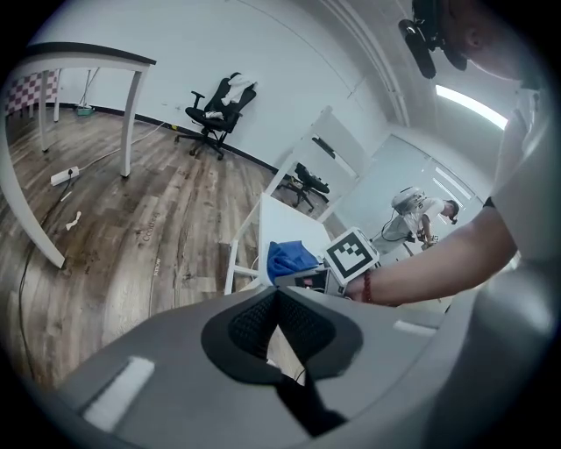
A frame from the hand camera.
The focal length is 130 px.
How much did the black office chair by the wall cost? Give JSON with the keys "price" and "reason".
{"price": null, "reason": "The photo can't show what the chair cost."}
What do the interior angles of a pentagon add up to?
The interior angles of a pentagon add up to 540 degrees.
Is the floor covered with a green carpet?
No, the floor has a wood-plank look in brown and grey.
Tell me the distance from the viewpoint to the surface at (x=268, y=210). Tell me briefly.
The surface at (x=268, y=210) sits about 19.2 inches away.
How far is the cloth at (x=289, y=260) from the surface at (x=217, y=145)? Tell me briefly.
They're about 71.1 inches apart.
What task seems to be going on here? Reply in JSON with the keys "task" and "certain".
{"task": "a person is holding a device with a black-and-white marker near a blue cloth on a white chair, perhaps to handle the cloth", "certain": false}
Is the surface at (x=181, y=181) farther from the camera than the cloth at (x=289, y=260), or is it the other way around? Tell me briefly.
The surface at (x=181, y=181) is the more distant one.
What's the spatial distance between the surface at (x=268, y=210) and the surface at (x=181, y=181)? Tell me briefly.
Approximately 35.8 inches.
